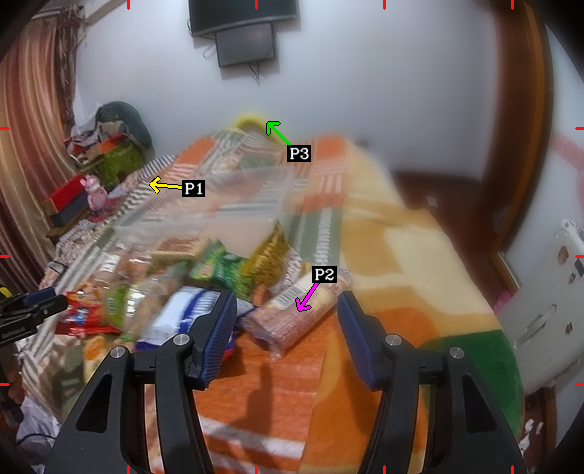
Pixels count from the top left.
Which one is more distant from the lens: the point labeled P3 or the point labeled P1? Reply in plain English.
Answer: The farther one is the point labeled P3.
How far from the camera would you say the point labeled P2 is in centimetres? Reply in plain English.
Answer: It's 18.7 cm away.
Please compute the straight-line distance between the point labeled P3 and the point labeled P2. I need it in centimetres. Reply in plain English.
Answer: The distance is about 159.5 cm.
